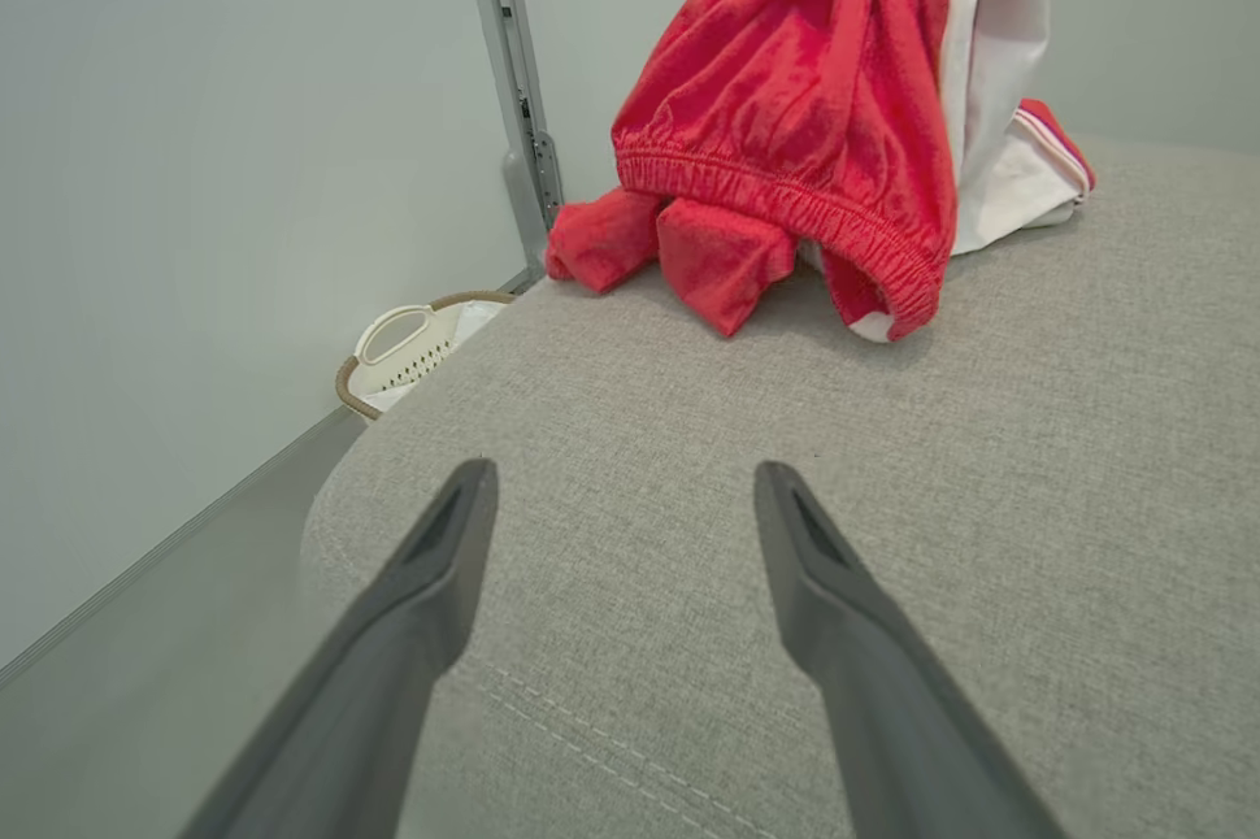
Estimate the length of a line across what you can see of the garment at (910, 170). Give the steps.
Real span ≈ 20.7 cm
Edge pixels: (618, 170), (1089, 170)
Span in pixels = 1089 - 618 = 471 px
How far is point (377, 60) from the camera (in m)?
0.69
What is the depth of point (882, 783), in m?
0.06
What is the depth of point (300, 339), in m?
0.73
